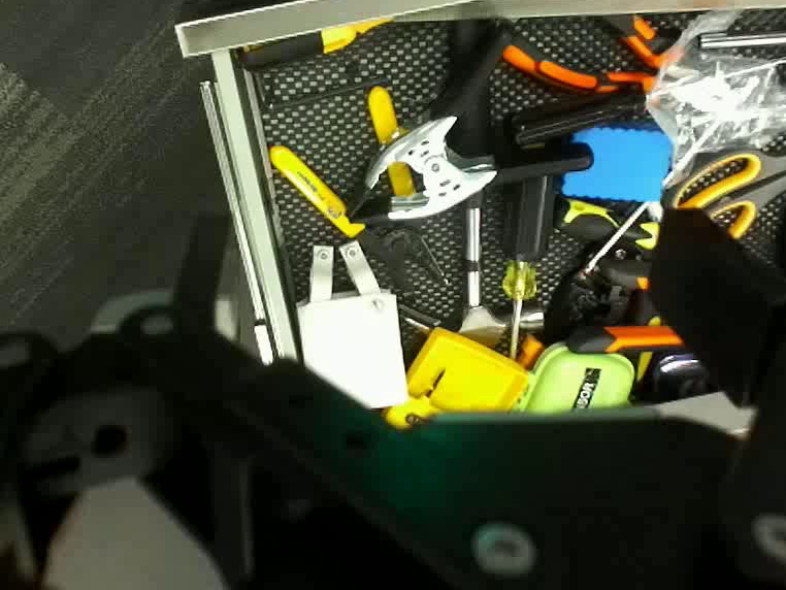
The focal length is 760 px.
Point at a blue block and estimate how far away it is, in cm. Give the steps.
Location: (625, 175)
Edge pixels: (615, 199), (619, 127)
Size in pixels = sqrt((619 - 615)**2 + (199 - 127)**2) = 72 px
Physical size ~ 4.8 cm
Distance from the camera = focal length * physical size / size in pixels = 760 * 4.8 / 72 = 50.7 cm
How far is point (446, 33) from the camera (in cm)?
47.5
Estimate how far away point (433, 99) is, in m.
0.49
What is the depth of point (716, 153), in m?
0.53
